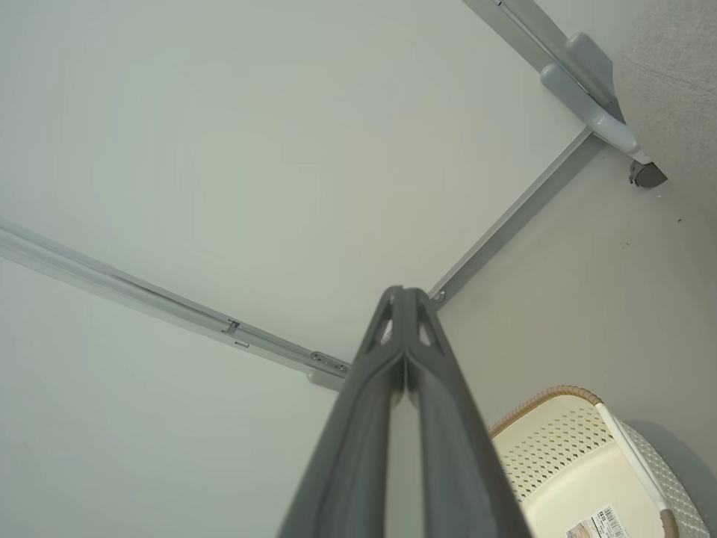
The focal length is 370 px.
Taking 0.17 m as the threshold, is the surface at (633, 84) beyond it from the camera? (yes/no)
yes
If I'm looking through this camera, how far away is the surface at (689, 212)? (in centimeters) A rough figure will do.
Roughly 52 cm.
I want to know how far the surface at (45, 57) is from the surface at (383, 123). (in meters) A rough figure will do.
Looks like 0.66 m.
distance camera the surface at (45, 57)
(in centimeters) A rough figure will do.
Approximately 72 cm.
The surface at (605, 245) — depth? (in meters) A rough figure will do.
It's 0.64 m away.
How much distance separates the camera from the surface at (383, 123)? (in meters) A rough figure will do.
About 0.75 m.
